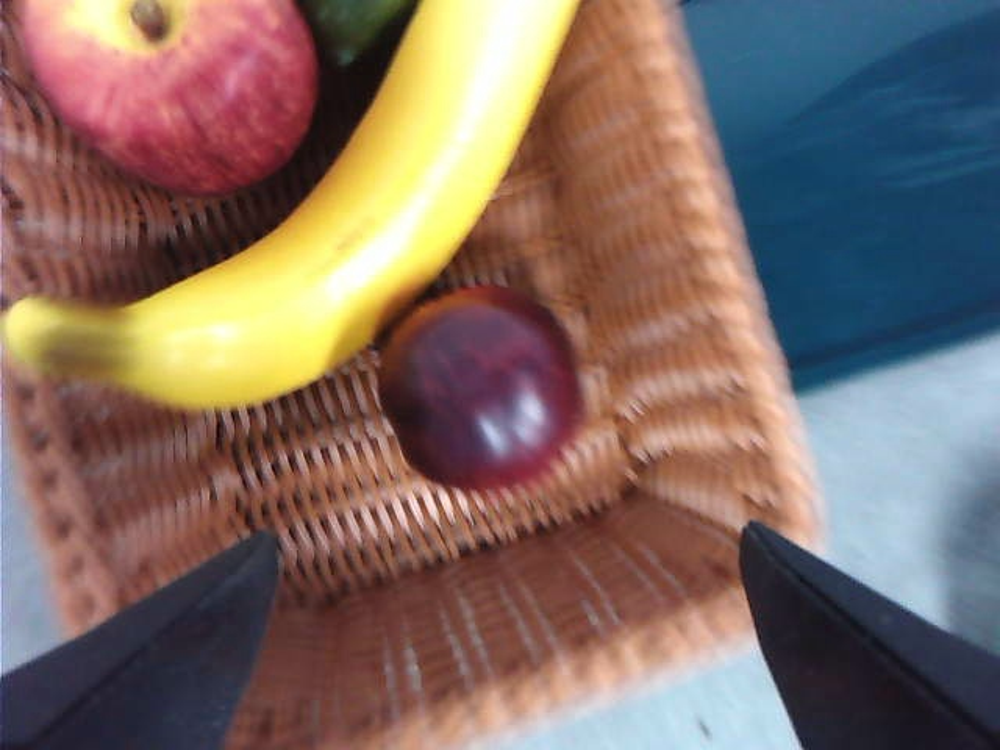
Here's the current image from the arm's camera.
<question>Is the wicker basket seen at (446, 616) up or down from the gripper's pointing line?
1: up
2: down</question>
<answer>2</answer>
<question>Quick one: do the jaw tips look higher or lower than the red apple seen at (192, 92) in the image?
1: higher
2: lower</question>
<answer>2</answer>
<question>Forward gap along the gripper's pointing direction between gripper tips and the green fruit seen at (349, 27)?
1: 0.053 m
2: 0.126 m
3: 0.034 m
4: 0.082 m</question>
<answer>2</answer>
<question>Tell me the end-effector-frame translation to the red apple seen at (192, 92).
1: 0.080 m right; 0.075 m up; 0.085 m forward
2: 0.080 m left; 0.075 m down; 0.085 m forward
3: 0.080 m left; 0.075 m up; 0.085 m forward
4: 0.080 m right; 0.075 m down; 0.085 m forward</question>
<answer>3</answer>
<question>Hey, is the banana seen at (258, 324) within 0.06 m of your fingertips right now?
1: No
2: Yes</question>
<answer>1</answer>
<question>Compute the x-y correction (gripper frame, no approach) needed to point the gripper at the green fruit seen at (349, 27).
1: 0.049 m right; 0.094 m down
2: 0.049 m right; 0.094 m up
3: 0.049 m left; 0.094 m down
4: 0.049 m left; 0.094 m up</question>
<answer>4</answer>
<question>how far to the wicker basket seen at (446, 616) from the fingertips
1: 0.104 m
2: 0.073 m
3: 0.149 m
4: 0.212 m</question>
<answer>1</answer>
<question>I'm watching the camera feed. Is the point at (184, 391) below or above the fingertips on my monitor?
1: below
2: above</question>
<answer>2</answer>
